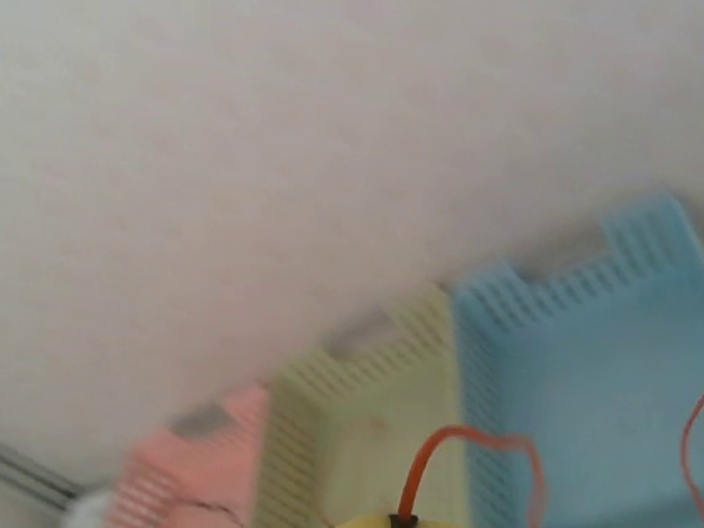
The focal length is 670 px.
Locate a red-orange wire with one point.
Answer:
(462, 432)

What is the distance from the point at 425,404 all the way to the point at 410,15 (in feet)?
1.17

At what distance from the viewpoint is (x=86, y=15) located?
1.535 feet

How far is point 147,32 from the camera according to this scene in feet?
1.55

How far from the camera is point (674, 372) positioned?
50.6cm

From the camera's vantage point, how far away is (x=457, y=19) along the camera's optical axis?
45.3 centimetres

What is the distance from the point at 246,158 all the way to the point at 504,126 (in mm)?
204

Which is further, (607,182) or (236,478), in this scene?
(236,478)

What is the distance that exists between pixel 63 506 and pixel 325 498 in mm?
511

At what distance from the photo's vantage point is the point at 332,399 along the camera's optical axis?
0.71 m

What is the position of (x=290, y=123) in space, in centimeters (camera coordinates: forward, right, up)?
(51.6, -4.6, 10.6)

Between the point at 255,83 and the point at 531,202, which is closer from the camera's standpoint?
the point at 255,83

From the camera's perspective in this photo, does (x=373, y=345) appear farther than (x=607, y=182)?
Yes

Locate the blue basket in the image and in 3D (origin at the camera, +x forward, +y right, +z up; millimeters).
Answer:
(581, 397), at (542, 194, -113)

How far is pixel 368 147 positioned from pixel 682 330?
29.6 centimetres

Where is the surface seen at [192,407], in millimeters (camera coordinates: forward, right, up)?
(801, -190, -173)

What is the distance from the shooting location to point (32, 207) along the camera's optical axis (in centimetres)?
59.3

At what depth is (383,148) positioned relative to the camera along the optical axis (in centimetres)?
52.7

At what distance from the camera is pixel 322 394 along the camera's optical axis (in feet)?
2.32
